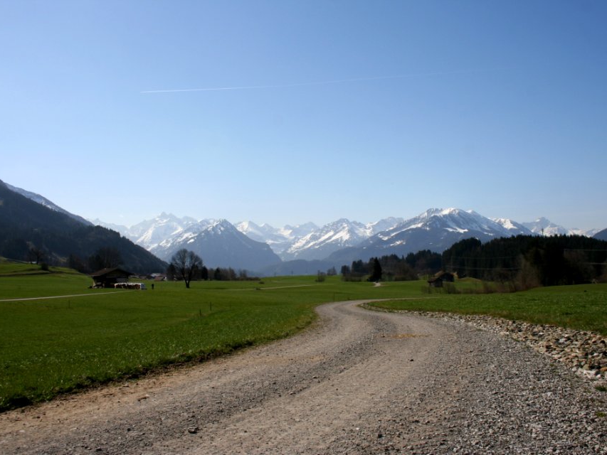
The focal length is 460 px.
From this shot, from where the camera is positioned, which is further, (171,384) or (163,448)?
(171,384)

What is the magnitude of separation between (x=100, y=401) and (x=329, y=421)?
6745mm

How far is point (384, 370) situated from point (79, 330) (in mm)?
34021

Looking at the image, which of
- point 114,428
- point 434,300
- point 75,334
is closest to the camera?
point 114,428

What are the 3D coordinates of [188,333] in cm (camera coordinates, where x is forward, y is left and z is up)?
(2968, 739, -690)

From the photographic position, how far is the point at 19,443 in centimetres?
907

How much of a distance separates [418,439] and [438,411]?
1852 millimetres

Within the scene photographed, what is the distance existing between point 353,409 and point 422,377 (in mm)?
3988

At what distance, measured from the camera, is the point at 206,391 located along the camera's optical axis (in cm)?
1293

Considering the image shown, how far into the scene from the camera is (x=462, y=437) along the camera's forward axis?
28.1 ft

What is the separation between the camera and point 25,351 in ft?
84.2

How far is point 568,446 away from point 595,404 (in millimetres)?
3314

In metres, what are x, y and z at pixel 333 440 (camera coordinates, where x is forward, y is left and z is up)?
(8.59, -0.56, -4.01)

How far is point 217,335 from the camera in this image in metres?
26.2

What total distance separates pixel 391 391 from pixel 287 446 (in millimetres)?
4682

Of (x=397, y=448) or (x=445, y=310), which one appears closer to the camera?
(x=397, y=448)

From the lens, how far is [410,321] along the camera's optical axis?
3384cm

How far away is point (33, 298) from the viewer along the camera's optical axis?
75.7 metres

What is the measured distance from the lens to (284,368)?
632 inches

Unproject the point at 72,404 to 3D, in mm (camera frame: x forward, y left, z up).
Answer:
(12429, 6208, -4774)

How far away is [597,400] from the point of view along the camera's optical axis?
1083 centimetres

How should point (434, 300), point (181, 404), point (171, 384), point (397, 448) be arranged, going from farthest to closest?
point (434, 300) > point (171, 384) > point (181, 404) > point (397, 448)

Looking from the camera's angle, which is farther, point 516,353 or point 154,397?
point 516,353
